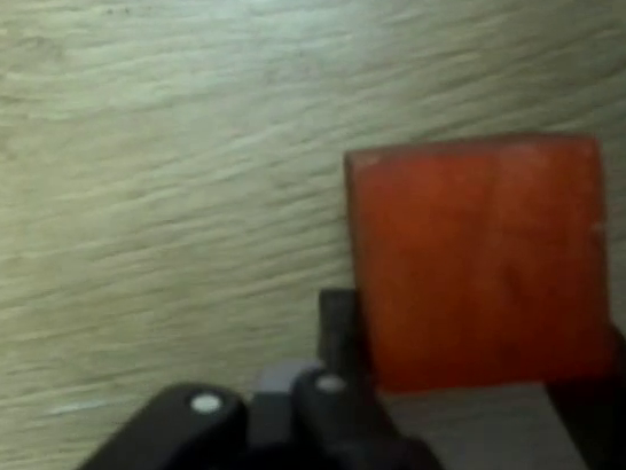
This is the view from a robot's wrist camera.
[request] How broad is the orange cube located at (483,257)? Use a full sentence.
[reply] Edge to edge, the orange cube located at (483,257) spans 4.1 cm.
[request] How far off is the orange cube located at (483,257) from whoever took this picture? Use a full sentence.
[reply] Measured from the camera, the orange cube located at (483,257) is 13.9 cm away.
